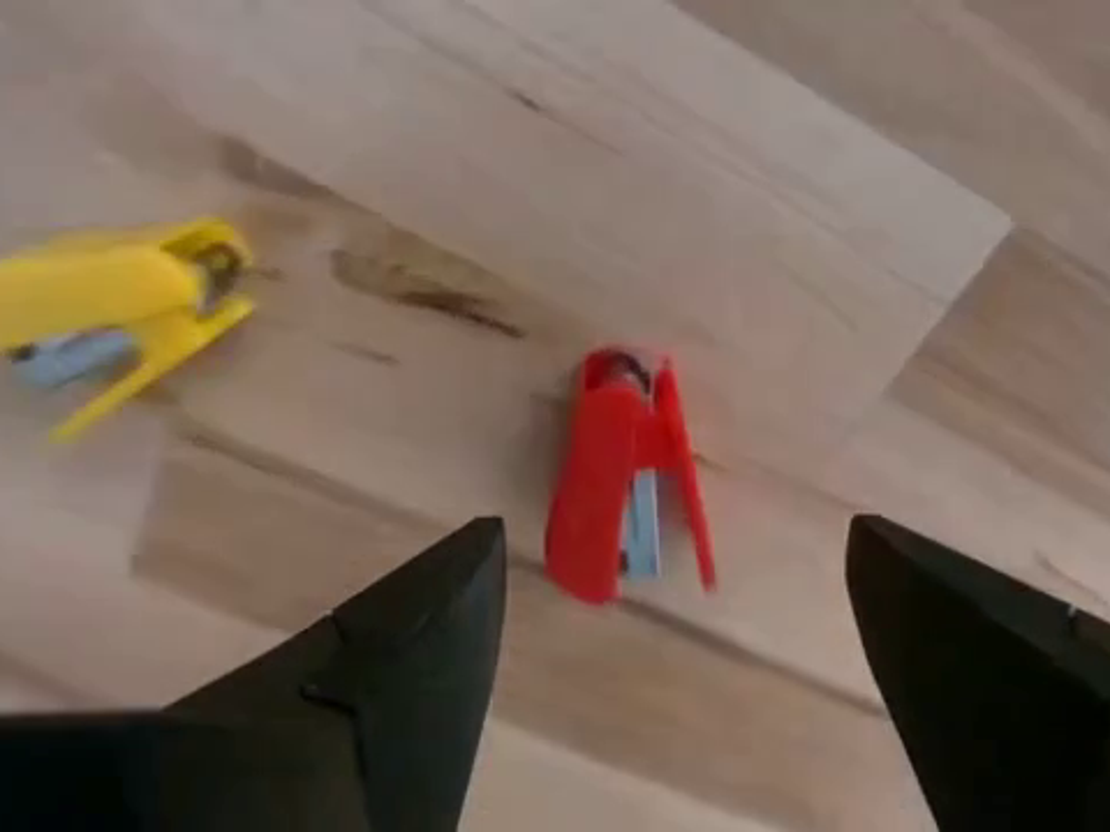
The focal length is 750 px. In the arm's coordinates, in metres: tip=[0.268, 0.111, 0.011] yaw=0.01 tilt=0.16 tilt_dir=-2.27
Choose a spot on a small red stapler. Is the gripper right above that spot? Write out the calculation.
Small red stapler: at (627, 472)
Where the gripper would land: (693, 473)
Offset right in the picture ≈ -0.011 m
Offset up in the picture ≈ 0.003 m
Picture right, in the arm's axes = (cos(yaw), sin(yaw)) = (cos(0.01), sin(0.01)) = (1.000, 0.010)
Picture up, in the arm's axes = (-sin(yaw), cos(yaw)) = (-0.010, 1.000)
Move = offset right × picture right + offset up × picture up = -0.011 × (1.000, 0.010) + 0.003 × (-0.010, 1.000) = (-0.011, 0.003) m
New position = tip + move = (0.268, 0.111) + (-0.011, 0.003) = (0.257, 0.114) m
Length of the move = √((-0.011)² + 0.003²) = 0.011 m
Lined up (within 0.02 m)? 0.011 < 0.02, so yes
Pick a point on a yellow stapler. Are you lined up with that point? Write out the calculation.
Yellow stapler: at (84, 313)
Where the gripper would land: (693, 473)
Offset right in the picture ≈ -0.092 m
Offset up in the picture ≈ 0.029 m
Picture right, in the arm's axes = (cos(yaw), sin(yaw)) = (cos(0.01), sin(0.01)) = (1.000, 0.010)
Picture up, in the arm's axes = (-sin(yaw), cos(yaw)) = (-0.010, 1.000)
Move = offset right × picture right + offset up × picture up = -0.092 × (1.000, 0.010) + 0.029 × (-0.010, 1.000) = (-0.092, 0.028) m
New position = tip + move = (0.268, 0.111) + (-0.092, 0.028) = (0.176, 0.139) m
Length of the move = √((-0.092)² + 0.028²) = 0.096 m
Lined up (within 0.02 m)? 0.096 ≥ 0.02, so no
